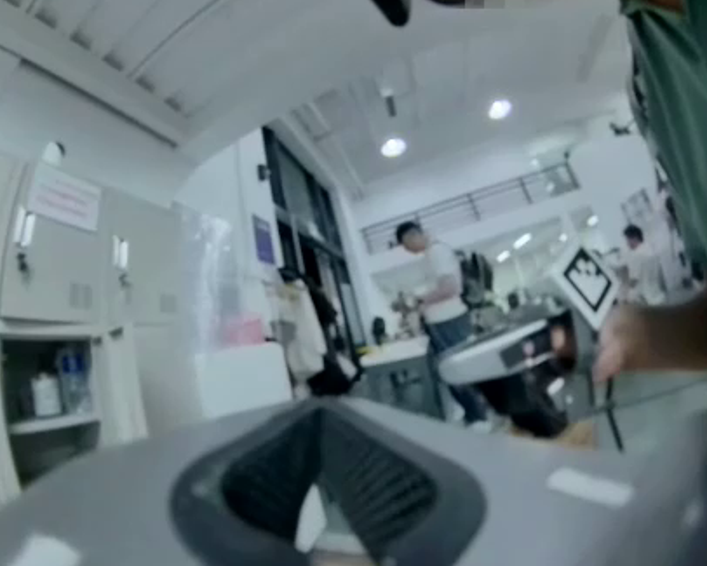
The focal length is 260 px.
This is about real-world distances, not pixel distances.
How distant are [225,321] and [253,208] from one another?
145.1 centimetres

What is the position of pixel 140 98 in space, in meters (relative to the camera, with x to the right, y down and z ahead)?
(-1.231, -1.101, 1.038)

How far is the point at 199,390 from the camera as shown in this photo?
76.2cm

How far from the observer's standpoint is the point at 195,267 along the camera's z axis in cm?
99.5

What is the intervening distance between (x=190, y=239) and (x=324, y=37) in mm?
1348

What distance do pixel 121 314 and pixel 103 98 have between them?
1.344m

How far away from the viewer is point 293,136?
4.121m

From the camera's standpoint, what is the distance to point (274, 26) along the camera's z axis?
1.030m

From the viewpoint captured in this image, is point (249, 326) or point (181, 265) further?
point (249, 326)

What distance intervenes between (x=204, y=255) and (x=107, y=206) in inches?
20.37

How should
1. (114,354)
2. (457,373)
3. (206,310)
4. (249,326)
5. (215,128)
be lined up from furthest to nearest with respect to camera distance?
(215,128)
(249,326)
(206,310)
(114,354)
(457,373)

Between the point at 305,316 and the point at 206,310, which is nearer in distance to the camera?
the point at 206,310

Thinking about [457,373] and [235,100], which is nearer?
[457,373]

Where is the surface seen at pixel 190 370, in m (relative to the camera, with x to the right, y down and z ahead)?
(-0.532, 0.299, 0.753)

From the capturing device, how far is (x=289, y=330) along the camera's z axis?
1.823m

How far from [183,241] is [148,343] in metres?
0.429

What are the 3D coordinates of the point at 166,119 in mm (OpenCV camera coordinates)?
(-1157, -1042, 1229)

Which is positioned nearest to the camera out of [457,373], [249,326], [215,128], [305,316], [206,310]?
[457,373]

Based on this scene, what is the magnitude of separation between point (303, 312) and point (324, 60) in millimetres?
1616

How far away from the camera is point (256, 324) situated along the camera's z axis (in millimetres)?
1159

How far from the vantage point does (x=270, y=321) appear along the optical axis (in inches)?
60.25

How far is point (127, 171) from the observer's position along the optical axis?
3.448 ft

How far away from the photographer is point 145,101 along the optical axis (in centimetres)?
107.6
